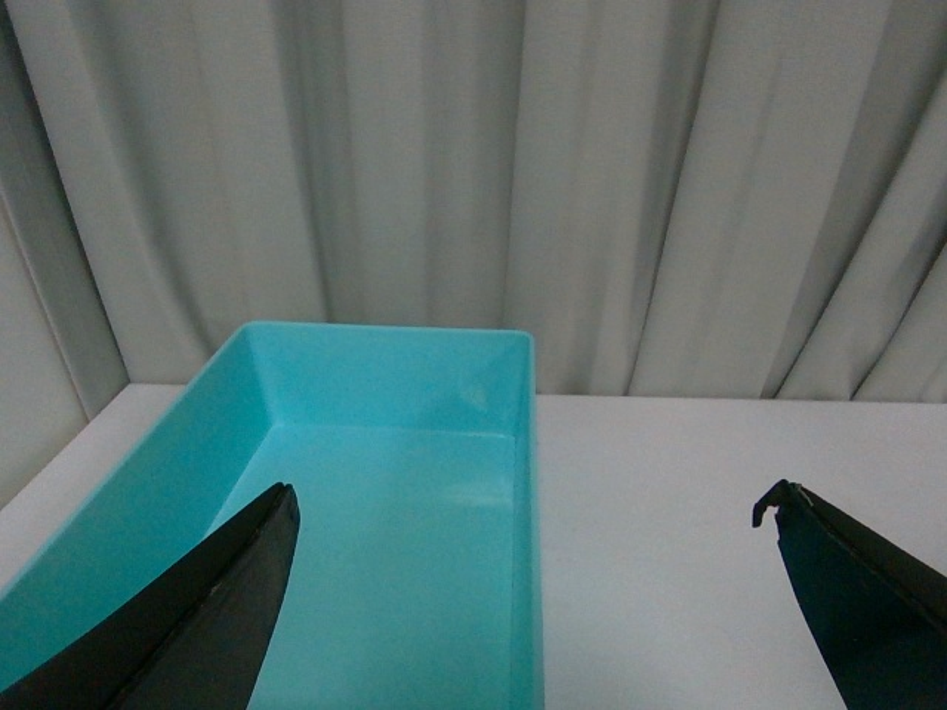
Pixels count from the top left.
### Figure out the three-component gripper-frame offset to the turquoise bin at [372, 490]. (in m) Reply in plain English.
The turquoise bin at [372, 490] is 0.087 metres left, 0.247 metres down and 0.273 metres forward.

